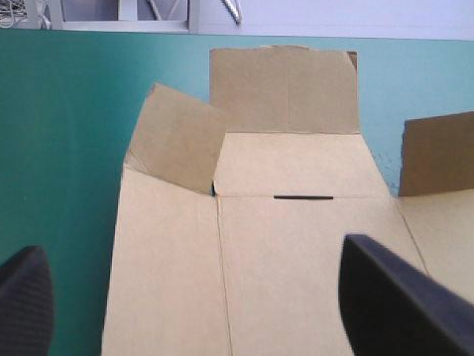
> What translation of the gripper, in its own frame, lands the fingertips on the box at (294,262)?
9.5cm right, 18.1cm down, 27.4cm forward
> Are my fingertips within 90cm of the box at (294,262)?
yep
